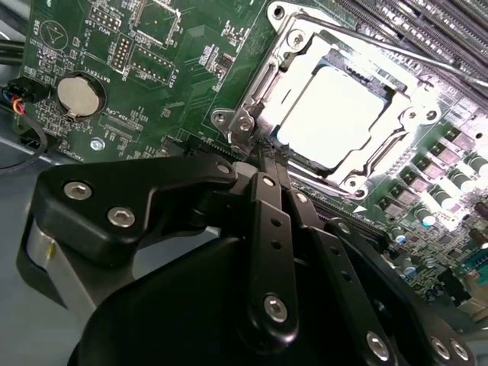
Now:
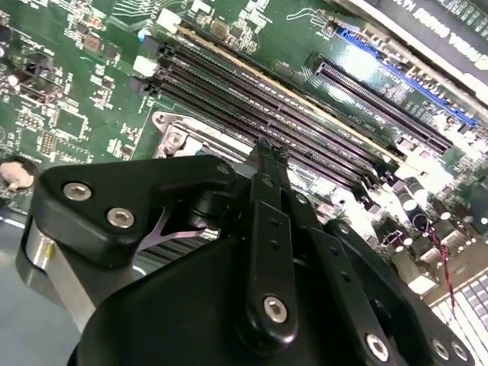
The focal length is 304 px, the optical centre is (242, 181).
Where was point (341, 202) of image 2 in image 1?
[478, 136]
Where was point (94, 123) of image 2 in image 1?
[188, 22]
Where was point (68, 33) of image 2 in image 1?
out of view
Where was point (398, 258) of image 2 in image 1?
out of view
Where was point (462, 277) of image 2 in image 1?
out of view
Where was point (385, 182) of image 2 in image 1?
out of view
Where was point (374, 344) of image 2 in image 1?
on the gripper
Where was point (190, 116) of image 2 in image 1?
[316, 8]
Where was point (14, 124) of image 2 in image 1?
[83, 24]
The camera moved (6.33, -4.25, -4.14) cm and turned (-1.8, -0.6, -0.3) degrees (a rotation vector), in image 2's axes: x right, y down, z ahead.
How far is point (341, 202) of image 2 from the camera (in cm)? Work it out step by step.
Match in image 1: (478, 136)
Lens distortion: small
Corrected for the turn = (478, 136) rotated by (1.8, 0.6, 0.3) degrees = (485, 127)
Disparity in x = 485 - 341 = 144 px
Pixels from centre = 485 - 242 = 243 px
Depth = (focal length * move right - pixels from centre * move ahead) / disparity = (304 * 6.33 - 243 * (-4.14)) / 144 = (1924.32 - (-1006.02)) / 144 = 2930.34 / 144 = 20.3 cm
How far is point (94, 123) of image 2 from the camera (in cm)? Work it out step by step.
Match in image 1: (188, 22)
Lens distortion: small
Corrected for the turn = (188, 22) rotated by (1.8, 0.6, 0.3) degrees = (191, 10)
Disparity in y = 10 - 123 = -113 px
Pixels from centre = 10 - 181 = -171 px
Depth = (focal length * move down - pixels from centre * move ahead) / disparity = (304 * (-4.25) - (-171) * (-4.14)) / (-113) = (-1292 - 707.94) / (-113) = -1999.94 / (-113) = 17.7 cm
